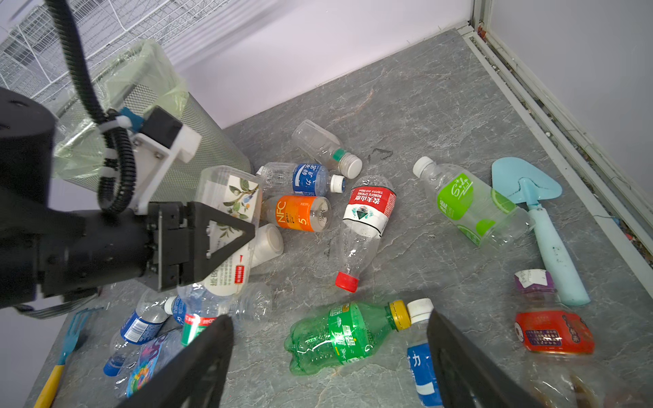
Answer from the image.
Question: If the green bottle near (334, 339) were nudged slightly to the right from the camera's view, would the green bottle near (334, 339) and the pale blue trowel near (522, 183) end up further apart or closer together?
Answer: Closer together.

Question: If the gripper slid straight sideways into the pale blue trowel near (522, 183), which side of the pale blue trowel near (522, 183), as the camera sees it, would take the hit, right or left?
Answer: Left.

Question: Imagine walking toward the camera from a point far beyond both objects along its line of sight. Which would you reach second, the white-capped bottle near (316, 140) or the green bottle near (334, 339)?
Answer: The green bottle.

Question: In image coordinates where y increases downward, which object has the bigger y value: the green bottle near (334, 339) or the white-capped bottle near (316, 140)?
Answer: The green bottle.

